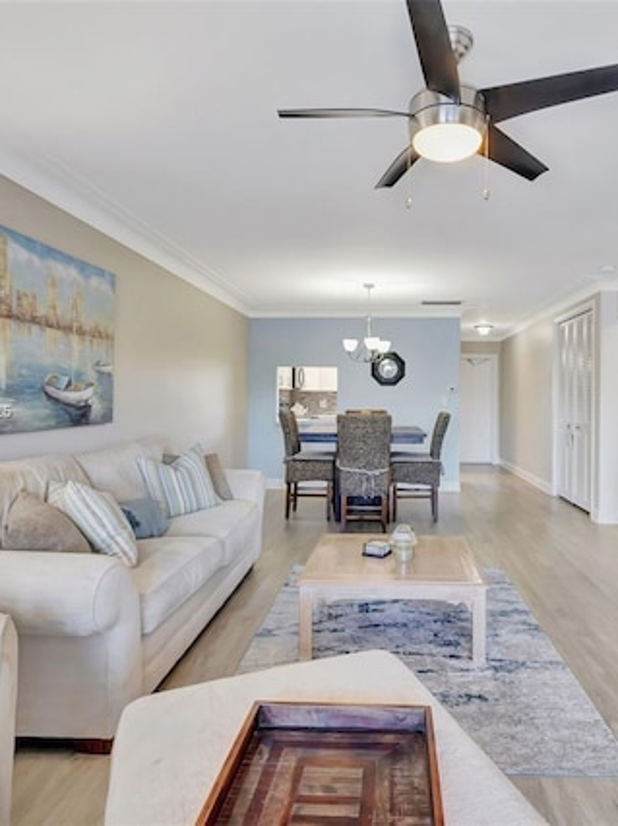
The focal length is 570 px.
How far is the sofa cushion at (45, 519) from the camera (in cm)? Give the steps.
Opposite edges: (0, 546), (93, 549)
Physical size ≈ 35.1 cm
Size in pixels = √((93 - 0)² + (549 - 546)²) = 93 px
Distance = focal length × physical size / size in pixels = 570 × 35.1 / 93 = 215.1 cm
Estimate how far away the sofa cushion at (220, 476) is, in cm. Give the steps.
Opposite edges: (210, 453), (227, 500)
Physical size ≈ 35.6 cm
Size in pixels = √((227 - 210)² + (500 - 453)²) = 50 px
Distance = focal length × physical size / size in pixels = 570 × 35.6 / 50 = 405.8 cm
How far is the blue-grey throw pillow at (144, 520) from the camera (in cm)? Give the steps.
Opposite edges: (137, 498), (158, 537)
Physical size ≈ 23.3 cm
Size in pixels = √((158 - 137)² + (537 - 498)²) = 44 px
Distance = focal length × physical size / size in pixels = 570 × 23.3 / 44 = 301.8 cm
